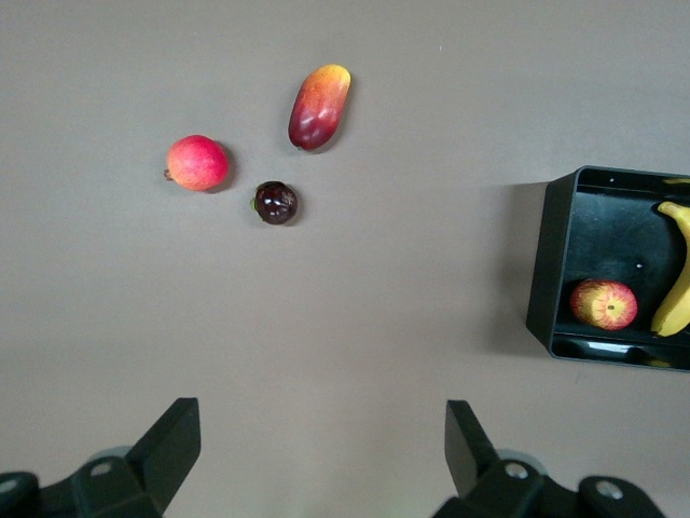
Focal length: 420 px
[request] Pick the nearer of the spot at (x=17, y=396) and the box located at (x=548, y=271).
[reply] the box located at (x=548, y=271)
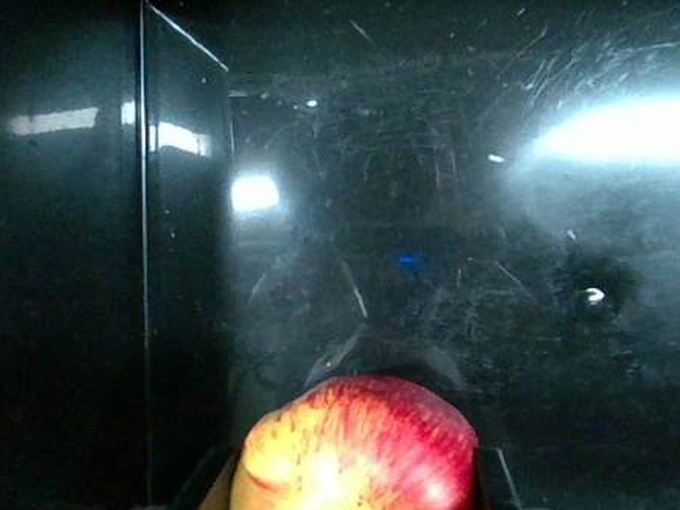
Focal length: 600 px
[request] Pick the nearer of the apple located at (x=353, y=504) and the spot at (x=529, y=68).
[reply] the apple located at (x=353, y=504)
